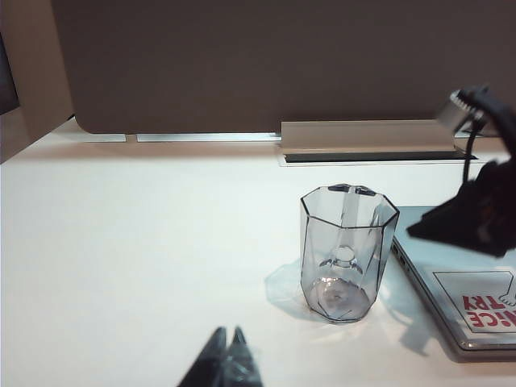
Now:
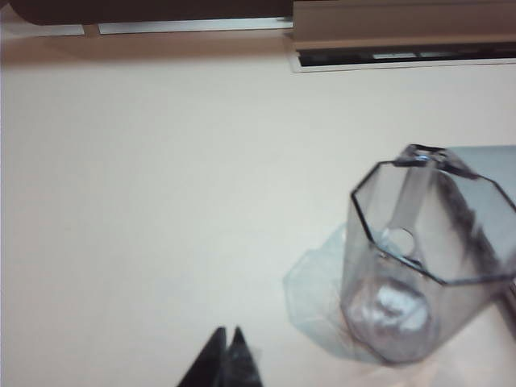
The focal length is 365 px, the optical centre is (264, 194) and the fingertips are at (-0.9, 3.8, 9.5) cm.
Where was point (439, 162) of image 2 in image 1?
[356, 189]
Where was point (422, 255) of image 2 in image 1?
[358, 256]
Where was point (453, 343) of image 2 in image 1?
[378, 312]
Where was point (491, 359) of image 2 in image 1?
[404, 321]
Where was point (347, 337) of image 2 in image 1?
[306, 309]
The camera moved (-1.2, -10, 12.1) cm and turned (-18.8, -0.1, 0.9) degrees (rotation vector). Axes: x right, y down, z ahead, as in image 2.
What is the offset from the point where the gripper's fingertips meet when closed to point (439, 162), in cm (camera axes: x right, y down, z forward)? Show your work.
Match in image 1: (356, 189)
Lens distortion: small
With the camera's turn undone = (356, 189) rotated by (18.8, 0.1, -0.9) degrees = (361, 63)
Disparity in y = 63 - 162 = -99 px
Pixels from centre = 63 - 194 = -131 px
Depth = (focal length × move down - pixels from centre × move ahead) / disparity = (365 × (-10) - (-131) × 12.1) / (-99) = (-3650 - (-1585.1)) / (-99) = -2064.9 / (-99) = 20.9 cm
Right of the camera = (x - centre x) × depth / focal length = (439 - 264) × 20.9 / 365 = 10.0 cm
Down from the camera = (y - centre y) × depth / focal length = (162 - 194) × 20.9 / 365 = -1.8 cm
From the fingertips = (right, down, depth) - fingertips = (10.0, -1.8, 20.9) - (-0.9, 3.8, 9.5) = (10.9, -5.6, 11.4) cm
Between the fingers? no
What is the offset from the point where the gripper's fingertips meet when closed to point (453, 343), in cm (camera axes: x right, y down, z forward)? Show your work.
Match in image 1: (378, 312)
Lens distortion: small
With the camera's turn undone = (378, 312) rotated by (18.8, 0.1, -0.9) degrees = (374, 187)
Disparity in y = 187 - 343 = -156 px
Pixels from centre = 187 - 194 = -7 px
Depth = (focal length × move down - pixels from centre × move ahead) / disparity = (365 × (-10) - (-7) × 12.1) / (-156) = (-3650 - (-84.7)) / (-156) = -3565.3 / (-156) = 22.9 cm
Right of the camera ≈ 11.7 cm
Down from the camera ≈ 9.3 cm
From the fingertips = (right, down, depth) - fingertips = (11.7, 9.3, 22.9) - (-0.9, 3.8, 9.5) = (12.6, 5.5, 13.4) cm
Between the fingers? no
